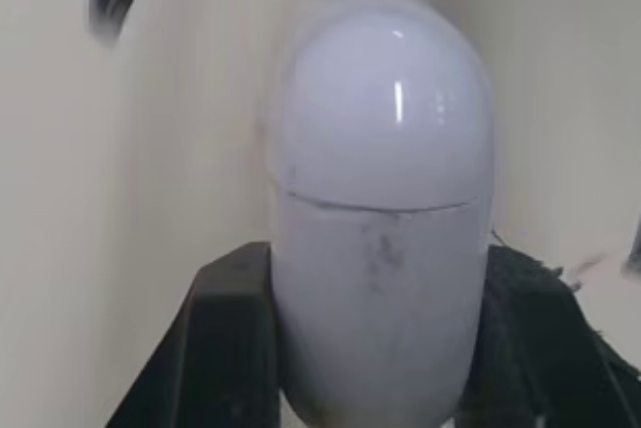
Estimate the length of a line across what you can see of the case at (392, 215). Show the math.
Real size: about 2.0 cm
Opposite edges: (271, 215), (491, 215)
Size in the image = 491 - 271 = 220 px
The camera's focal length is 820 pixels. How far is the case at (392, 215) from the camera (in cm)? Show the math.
Distance from the camera = focal length * real size / size in the image = 820 * 2.0 / 220 = 7.5 cm
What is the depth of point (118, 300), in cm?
21.1
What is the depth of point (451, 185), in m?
0.07
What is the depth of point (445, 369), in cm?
7.4
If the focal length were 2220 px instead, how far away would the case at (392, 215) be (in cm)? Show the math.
Distance from the camera = focal length * real size / size in the image = 2220 * 2.0 / 220 = 20.2 cm
